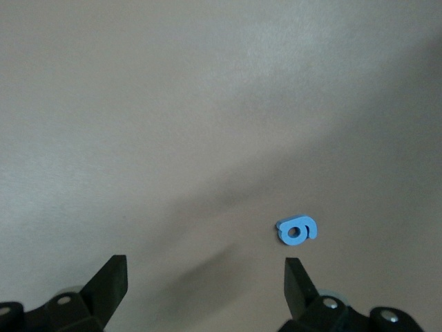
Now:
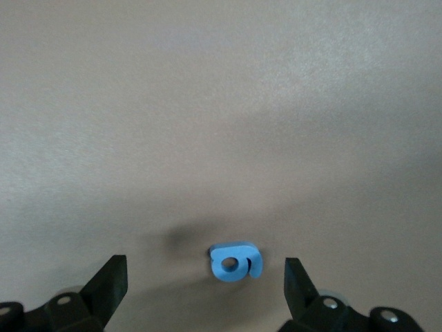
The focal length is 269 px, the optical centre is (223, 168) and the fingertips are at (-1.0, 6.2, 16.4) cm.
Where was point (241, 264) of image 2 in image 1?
[302, 231]
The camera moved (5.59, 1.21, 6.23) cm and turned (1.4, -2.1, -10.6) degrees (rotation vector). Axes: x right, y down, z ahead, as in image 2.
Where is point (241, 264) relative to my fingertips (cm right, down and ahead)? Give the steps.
In image 1: (302, 231)
Lens distortion: small
Corrected for the turn = (302, 231) rotated by (-1.4, 2.1, 10.6) degrees = (299, 253)
Shift in x = 299 − 241 = 58 px
Pixels from centre = 299 − 223 = 76 px
Depth = (focal length × move right − pixels from centre × move ahead) ÷ shift = (269 × 5.59 − 76 × 6.23) ÷ 58 = (1503.71 − 473.48) ÷ 58 = 1030.23 ÷ 58 = 17.8 cm
Right of the camera = (x − centre x) × depth ÷ focal length = (241 − 223) × 17.8 ÷ 269 = 1.2 cm
Down from the camera = (y − centre y) × depth ÷ focal length = (264 − 168) × 17.8 ÷ 269 = 6.4 cm
From the fingertips = (right, down, depth) − fingertips = (1.2, 6.4, 17.8) − (-1.0, 6.2, 16.4) = (2.2, 0.2, 1.4) cm
Would closing now pinch that exact spot? maybe
